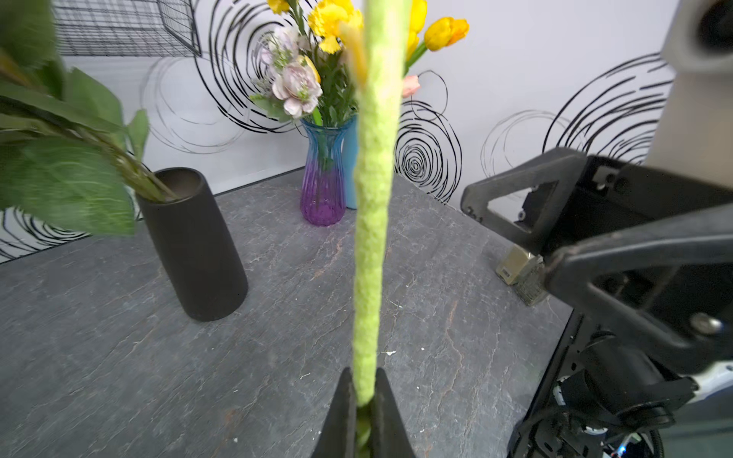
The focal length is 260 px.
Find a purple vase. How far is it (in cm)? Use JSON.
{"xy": [322, 196], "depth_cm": 55.3}
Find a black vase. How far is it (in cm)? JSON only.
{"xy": [189, 233], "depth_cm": 30.3}
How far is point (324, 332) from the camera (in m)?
0.420
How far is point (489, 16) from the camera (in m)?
0.544
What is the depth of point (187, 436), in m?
0.307
